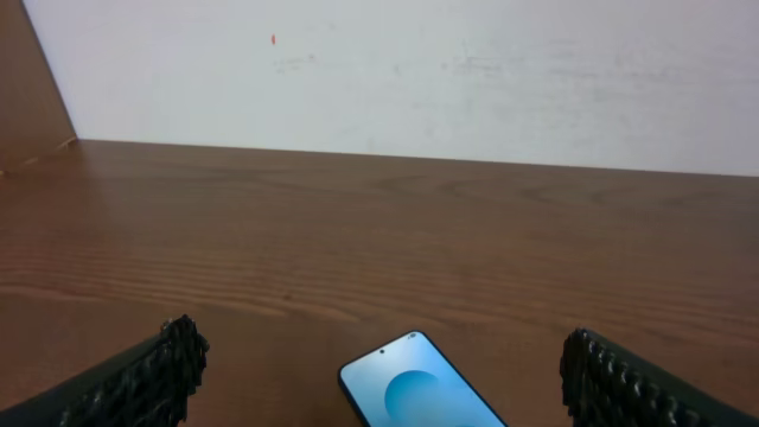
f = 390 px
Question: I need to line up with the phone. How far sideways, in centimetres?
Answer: The sideways correction needed to align the end effector with the phone is 1.8 centimetres right.

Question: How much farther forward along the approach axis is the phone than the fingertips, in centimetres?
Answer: Counting only the direction the gripper points, the phone is ahead of the jaw tips by 10.9 centimetres.

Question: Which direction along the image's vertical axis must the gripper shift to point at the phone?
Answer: To aim directly at the phone, the end effector must shift, in its own camera frame, down.

